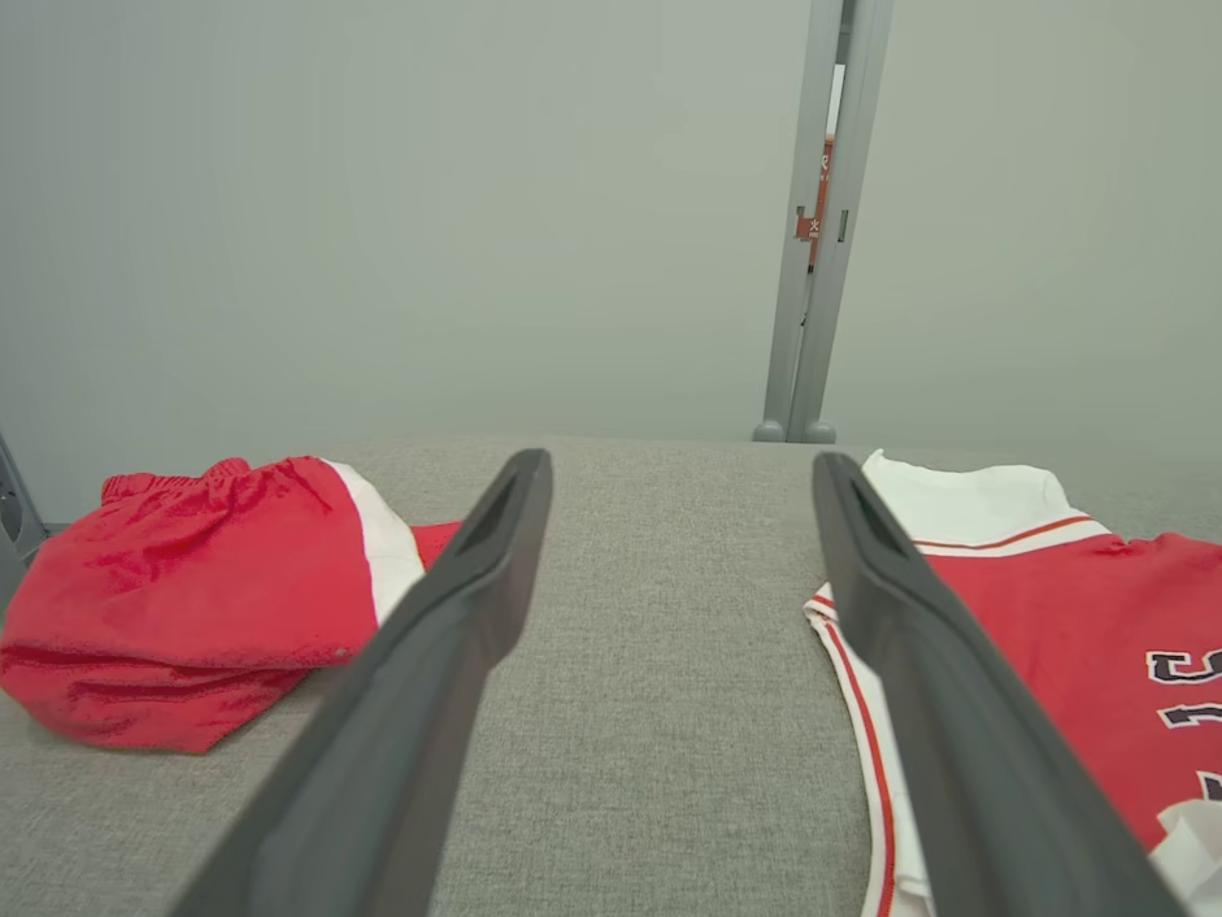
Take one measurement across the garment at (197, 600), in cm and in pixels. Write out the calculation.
Physical span ~ 16.3 cm
Edges: (66, 735), (333, 462)
Apparent span = sqrt((333 - 66)**2 + (735 - 462)**2) = 382 px
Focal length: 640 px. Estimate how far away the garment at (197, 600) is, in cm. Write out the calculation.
Distance from the camera = focal length * physical span / apparent span = 640 * 16.3 / 382 = 27.3 cm
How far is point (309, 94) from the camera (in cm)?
61.4
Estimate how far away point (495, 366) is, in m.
0.756
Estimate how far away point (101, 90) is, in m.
0.596
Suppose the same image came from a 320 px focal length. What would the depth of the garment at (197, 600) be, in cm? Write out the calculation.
Distance from the camera = focal length * physical span / apparent span = 320 * 16.3 / 382 = 13.7 cm
